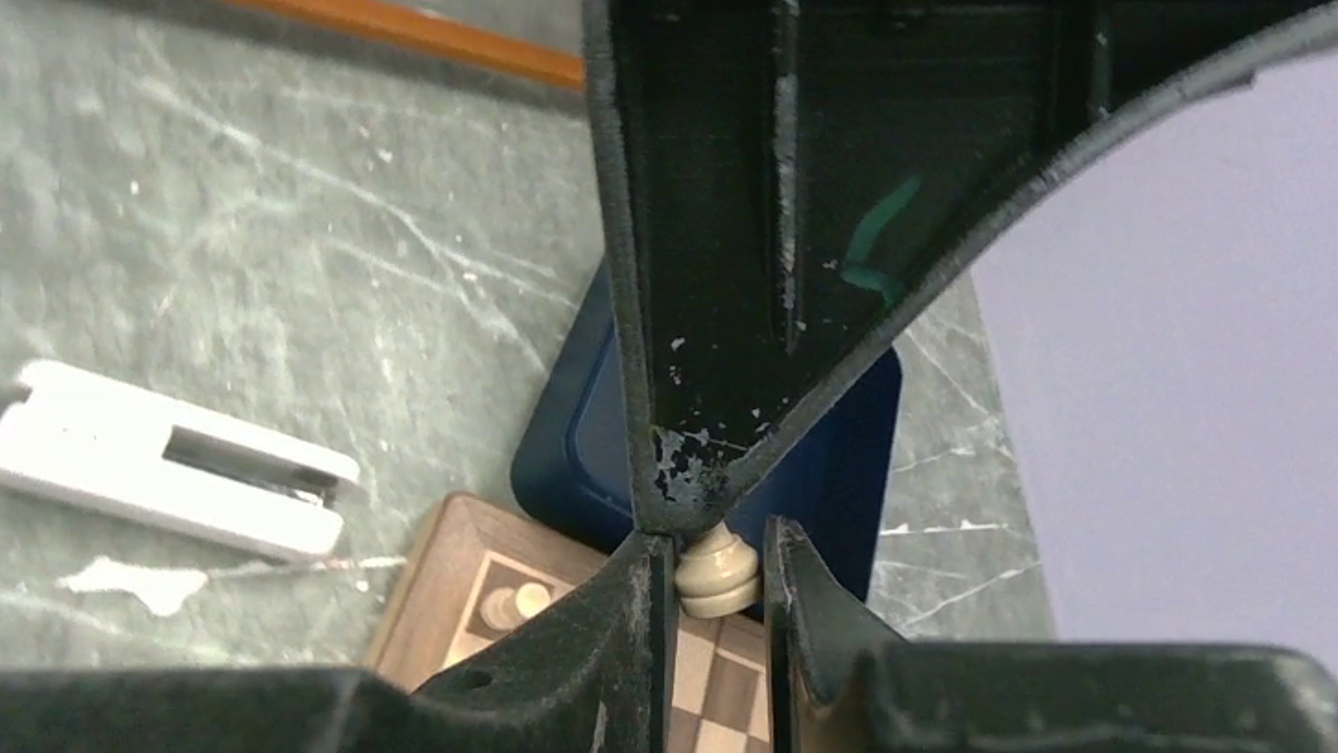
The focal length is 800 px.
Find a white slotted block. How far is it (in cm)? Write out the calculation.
Position in the image: (163, 482)
Endpoints: (147, 525), (184, 403)
Size in pixels = √((184 − 147)² + (525 − 403)²) = 127 px
True size ≈ 4.2 cm
Depth = focal length × true size ÷ size in pixels = 800 × 4.2 ÷ 127 = 26.5 cm
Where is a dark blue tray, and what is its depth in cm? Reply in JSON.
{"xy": [846, 451], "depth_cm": 49.8}
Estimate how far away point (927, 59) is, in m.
0.102
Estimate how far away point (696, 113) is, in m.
0.105
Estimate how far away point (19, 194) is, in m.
0.280
